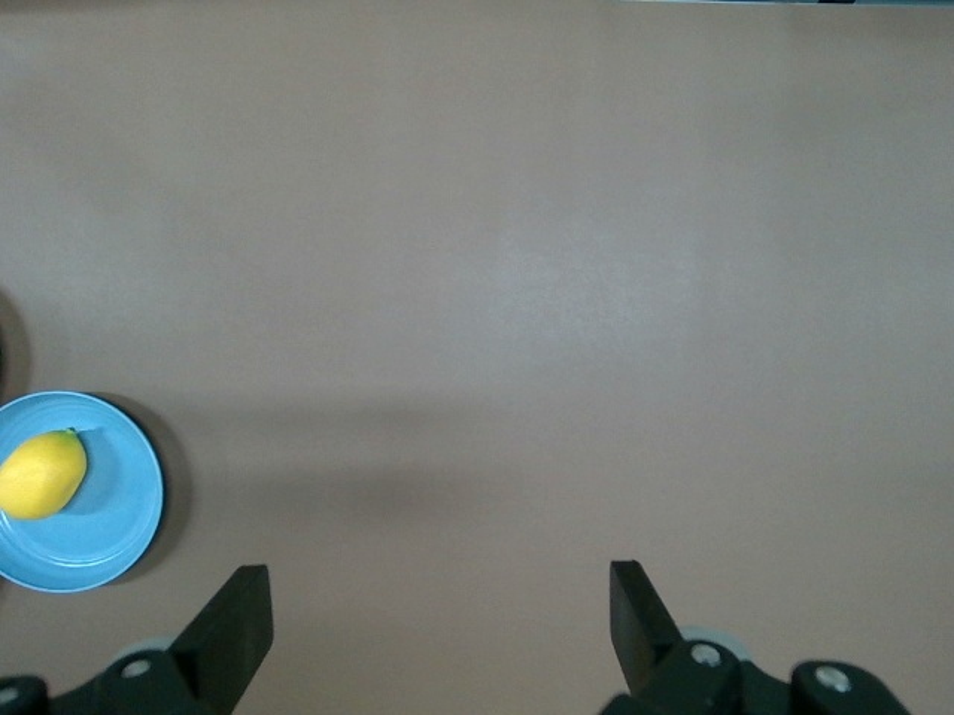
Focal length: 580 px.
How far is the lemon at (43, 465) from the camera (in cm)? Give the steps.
Real span ≈ 7.7 cm
Endpoints: (43, 434), (43, 517)
Span in the image = 517 - 434 = 83 px
Distance from the camera = focal length * real span / span in the image = 580 * 7.7 / 83 = 53.8 cm
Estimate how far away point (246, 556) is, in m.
0.584
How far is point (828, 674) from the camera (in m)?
0.097
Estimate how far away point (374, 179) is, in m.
0.571
